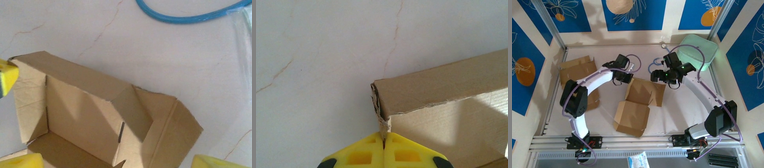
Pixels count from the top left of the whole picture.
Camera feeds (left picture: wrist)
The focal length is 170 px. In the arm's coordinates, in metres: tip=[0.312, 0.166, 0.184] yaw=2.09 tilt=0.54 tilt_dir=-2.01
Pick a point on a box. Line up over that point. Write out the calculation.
Box: at (90, 115)
Spot straight below the gripper: (149, 124)
Gap right in the image ≈ -0.090 m
Gap up in the image ≈ 0.008 m
Image right, in the arm's axes = (cos(yaw), sin(yaw)) = (cos(2.09), sin(2.09)) = (-0.496, 0.868)
Image up, in the arm's axes = (-sin(yaw), cos(yaw)) = (-0.868, -0.496)
Move = gap right * image right + gap up * image up = -0.090 * (-0.496, 0.868) + 0.008 * (-0.868, -0.496) = (0.038, -0.082) m
New position = tip + move = (0.312, 0.166) + (0.038, -0.082) = (0.350, 0.084) m
Distance to move = sqrt(0.038^2 + (-0.082)^2) = 0.090 m
Lined up before moving (within 0.02 m)? 0.090 >= 0.02, so no
